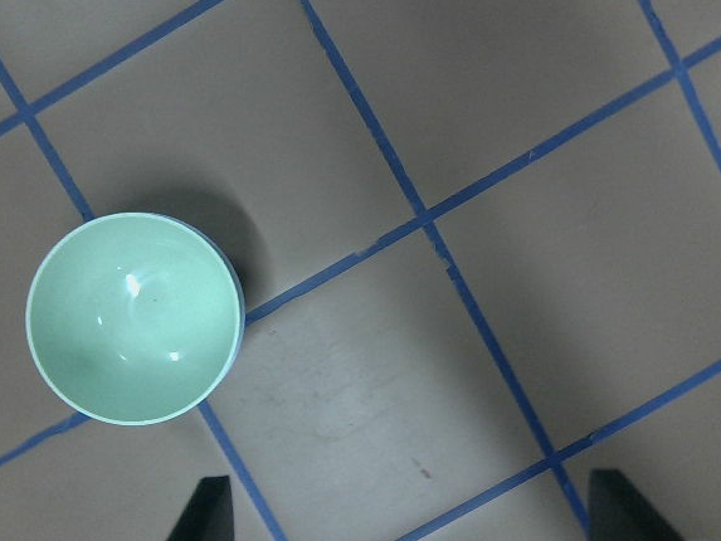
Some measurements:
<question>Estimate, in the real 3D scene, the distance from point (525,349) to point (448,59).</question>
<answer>24.1 cm</answer>
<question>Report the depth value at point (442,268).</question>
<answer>47.4 cm</answer>
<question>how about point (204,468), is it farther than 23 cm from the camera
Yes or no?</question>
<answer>yes</answer>
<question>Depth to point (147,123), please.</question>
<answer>46.8 cm</answer>
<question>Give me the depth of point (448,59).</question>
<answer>45.4 cm</answer>
